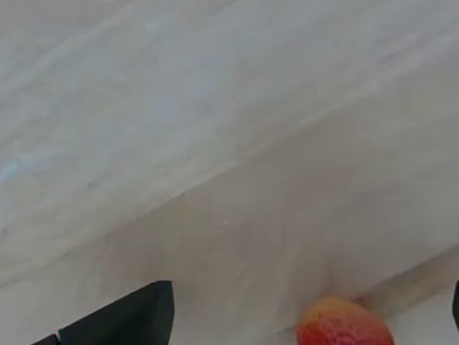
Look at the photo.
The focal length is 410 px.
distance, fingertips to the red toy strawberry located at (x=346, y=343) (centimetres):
1.4
